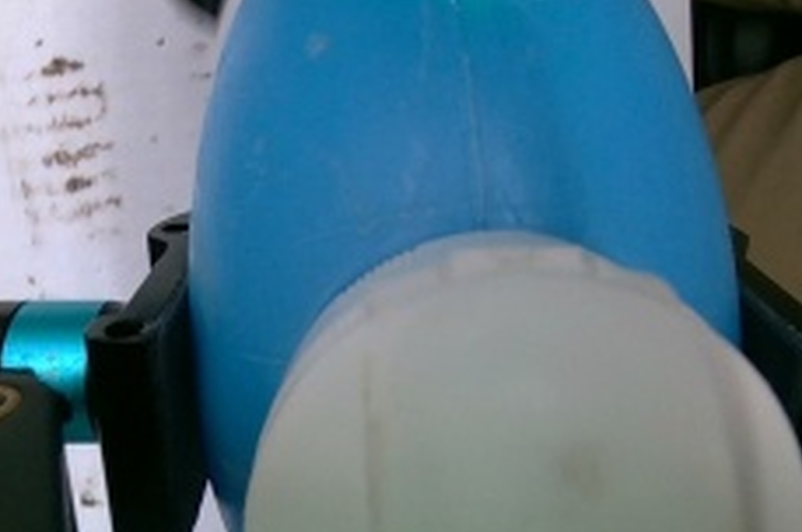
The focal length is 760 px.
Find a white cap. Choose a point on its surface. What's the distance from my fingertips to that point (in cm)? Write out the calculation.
Where the fingertips would meet: at (440, 287), depth ≈ 11.2 cm
White cap: at (527, 495), depth ≈ 5.5 cm
Forward = object depth - fingertip depth = 5.5 - 11.2 = -5.7 cm
Right of the fingertips ≈ 0.1 cm
Down from the fingertips ≈ 1.2 cm
Total distance = √(forward² + right² + down²) = √((-5.7)² + 0.1² + 1.2²) = 5.8 cm
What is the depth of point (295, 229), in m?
0.077
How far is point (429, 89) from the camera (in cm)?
7.7
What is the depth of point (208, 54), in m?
0.287
